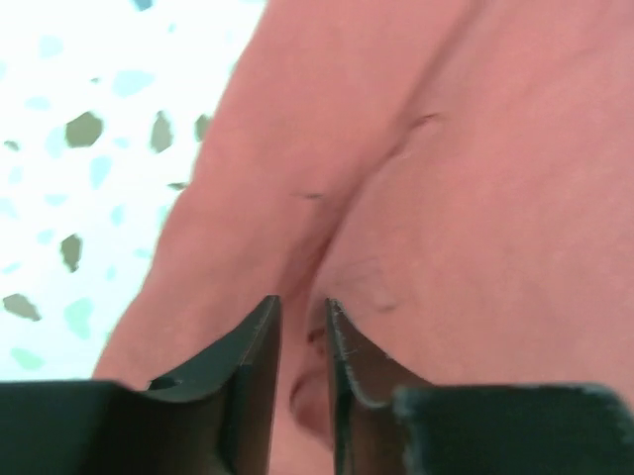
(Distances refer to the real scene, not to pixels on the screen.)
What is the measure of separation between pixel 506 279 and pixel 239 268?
0.14m

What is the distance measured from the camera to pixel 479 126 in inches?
7.75

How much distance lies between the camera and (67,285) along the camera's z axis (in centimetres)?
19.8

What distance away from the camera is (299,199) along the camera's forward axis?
0.18 metres

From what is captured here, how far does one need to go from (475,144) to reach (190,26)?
6.05 inches

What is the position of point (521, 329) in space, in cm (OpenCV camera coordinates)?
(10.9, 4.9, 21.1)

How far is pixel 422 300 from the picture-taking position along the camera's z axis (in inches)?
8.15

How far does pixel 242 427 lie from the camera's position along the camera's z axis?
0.258ft

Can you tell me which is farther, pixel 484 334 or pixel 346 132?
pixel 484 334

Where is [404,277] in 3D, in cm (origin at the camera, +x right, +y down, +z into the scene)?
(4.3, 2.0, 20.5)

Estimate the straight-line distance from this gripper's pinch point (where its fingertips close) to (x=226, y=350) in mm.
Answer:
59

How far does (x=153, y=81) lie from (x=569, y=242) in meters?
0.23

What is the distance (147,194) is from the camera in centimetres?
19.4

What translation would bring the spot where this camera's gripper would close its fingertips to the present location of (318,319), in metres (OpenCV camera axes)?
(0.006, 0.018, 0.059)

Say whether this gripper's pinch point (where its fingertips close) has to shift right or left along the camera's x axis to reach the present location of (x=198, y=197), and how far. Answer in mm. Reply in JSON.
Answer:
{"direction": "left", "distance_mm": 52}

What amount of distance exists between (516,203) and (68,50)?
0.778 ft

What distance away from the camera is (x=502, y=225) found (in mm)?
204

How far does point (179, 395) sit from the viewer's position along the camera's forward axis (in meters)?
0.06

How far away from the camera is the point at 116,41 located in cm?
18.5

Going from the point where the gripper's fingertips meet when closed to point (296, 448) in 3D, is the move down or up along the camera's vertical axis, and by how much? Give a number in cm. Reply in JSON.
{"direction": "down", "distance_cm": 9.2}

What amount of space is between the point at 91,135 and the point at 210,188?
0.07 m

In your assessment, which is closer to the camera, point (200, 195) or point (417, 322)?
point (200, 195)

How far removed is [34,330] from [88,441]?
0.705 ft

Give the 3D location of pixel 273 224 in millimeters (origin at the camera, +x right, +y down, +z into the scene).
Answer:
(-24, -8, 189)
